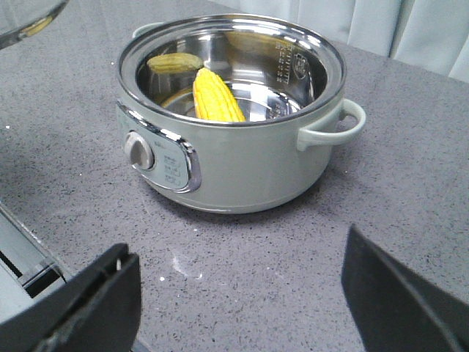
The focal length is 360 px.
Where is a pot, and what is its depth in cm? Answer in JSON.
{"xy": [241, 169], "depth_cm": 33.1}
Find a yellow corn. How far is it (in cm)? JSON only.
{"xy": [216, 96], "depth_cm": 41.0}
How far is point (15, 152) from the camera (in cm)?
47.6
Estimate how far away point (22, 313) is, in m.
0.077
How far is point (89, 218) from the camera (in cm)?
39.7
